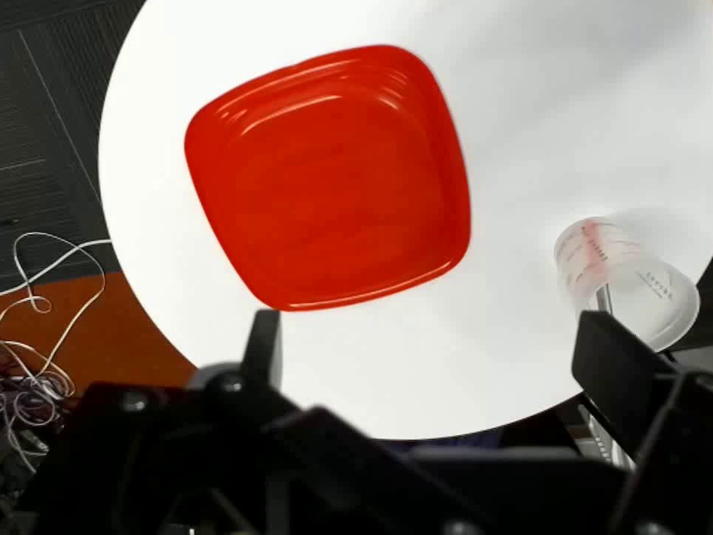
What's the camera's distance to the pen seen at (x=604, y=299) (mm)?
Roughly 493 mm
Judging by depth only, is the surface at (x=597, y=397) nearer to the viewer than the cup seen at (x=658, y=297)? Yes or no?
Yes
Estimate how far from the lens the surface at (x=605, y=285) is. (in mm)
Roughly 496 mm
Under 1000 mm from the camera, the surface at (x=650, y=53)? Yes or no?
Yes
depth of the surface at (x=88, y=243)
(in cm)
Roughly 138.7 cm
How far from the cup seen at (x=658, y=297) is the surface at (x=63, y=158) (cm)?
Roughly 126.2 cm
